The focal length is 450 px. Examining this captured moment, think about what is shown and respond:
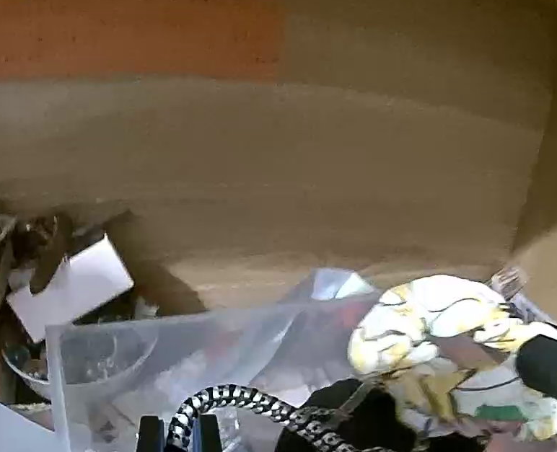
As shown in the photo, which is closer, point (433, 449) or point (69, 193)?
point (433, 449)

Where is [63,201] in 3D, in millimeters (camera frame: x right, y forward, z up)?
(-146, 282, 21)

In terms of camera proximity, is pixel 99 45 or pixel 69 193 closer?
pixel 99 45

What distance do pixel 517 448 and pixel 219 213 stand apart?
0.264 metres

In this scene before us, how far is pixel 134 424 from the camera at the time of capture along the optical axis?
0.778ft

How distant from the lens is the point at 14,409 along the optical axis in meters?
0.211

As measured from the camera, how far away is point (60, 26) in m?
0.236

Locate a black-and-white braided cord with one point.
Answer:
(333, 451)

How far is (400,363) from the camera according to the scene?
0.151 metres

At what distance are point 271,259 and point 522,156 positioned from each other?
0.986 ft

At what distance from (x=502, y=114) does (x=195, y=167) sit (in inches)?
12.04

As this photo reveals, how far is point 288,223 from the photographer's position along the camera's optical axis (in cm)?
36.1

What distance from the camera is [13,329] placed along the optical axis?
0.231 meters

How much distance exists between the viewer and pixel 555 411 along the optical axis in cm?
12.0

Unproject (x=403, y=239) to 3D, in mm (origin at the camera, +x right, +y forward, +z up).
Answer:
(120, 415, -9)

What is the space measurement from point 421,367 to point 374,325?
0.089 ft

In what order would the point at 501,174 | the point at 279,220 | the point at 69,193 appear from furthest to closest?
1. the point at 501,174
2. the point at 279,220
3. the point at 69,193

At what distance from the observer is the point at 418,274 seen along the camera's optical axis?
443 mm

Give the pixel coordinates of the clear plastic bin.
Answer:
(66,372)
